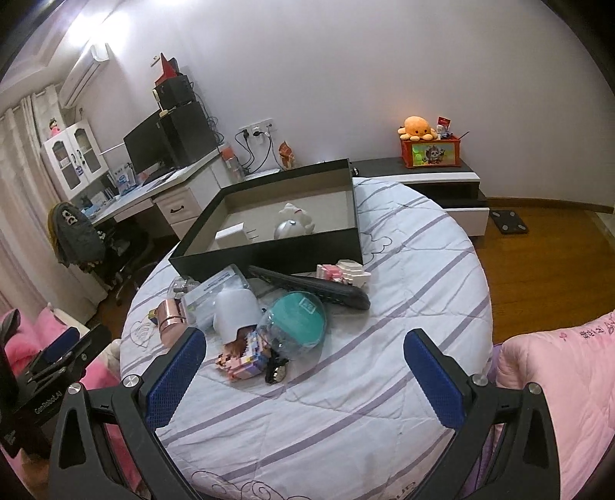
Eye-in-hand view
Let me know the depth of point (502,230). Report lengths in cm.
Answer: ~109.0 centimeters.
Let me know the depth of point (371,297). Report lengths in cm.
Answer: ~24.2 centimeters.
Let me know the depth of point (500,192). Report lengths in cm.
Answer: ~120.7 centimeters.
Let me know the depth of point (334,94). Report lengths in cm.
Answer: ~110.5 centimeters.
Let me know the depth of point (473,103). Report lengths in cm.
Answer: ~89.4 centimeters.
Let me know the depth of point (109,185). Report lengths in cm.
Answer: ~176.8 centimeters.
